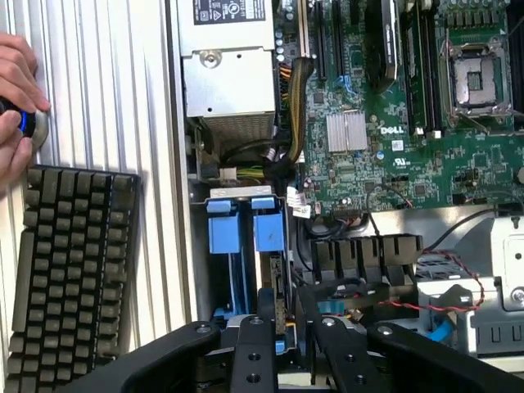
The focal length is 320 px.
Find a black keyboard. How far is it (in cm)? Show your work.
Pixel: (77, 243)
Endpoints: (17, 278), (123, 289)
Apparent size = sqrt((123 - 17)**2 + (289 - 278)**2) = 107 px
True size ~ 12.1 cm
Depth = focal length * true size / apparent size = 320 * 12.1 / 107 = 36.2 cm
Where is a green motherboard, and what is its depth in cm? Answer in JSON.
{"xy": [453, 157], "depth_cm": 37.5}
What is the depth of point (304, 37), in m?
0.362
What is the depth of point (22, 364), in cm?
36.8
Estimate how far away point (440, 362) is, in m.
0.082
